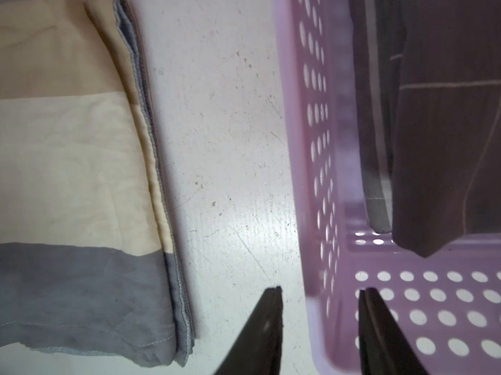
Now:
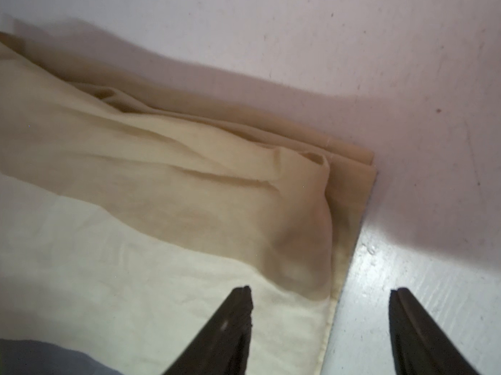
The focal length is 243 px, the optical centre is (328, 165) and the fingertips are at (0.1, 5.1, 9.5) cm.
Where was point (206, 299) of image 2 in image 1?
[59, 132]
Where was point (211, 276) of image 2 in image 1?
[55, 113]
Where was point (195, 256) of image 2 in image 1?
[40, 101]
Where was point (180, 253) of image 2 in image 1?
[31, 103]
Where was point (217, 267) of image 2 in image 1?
[56, 106]
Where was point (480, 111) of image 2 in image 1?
out of view
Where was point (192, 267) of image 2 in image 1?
[41, 111]
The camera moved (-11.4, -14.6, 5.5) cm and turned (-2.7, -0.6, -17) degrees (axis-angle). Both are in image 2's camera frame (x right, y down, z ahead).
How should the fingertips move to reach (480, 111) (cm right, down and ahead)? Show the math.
In image 1: out of view, so can't triangulate
Depth by eye ~ 9.6 cm
Right of the camera ~ 6.1 cm
Down from the camera ~ -2.0 cm
From the fingertips = (right, down, depth) - fingertips = (6.1, -2.0, 9.6) - (0.1, 5.1, 9.5) = (6.0, -7.1, 0.1) cm
Would closing now pinch that exact spot? no
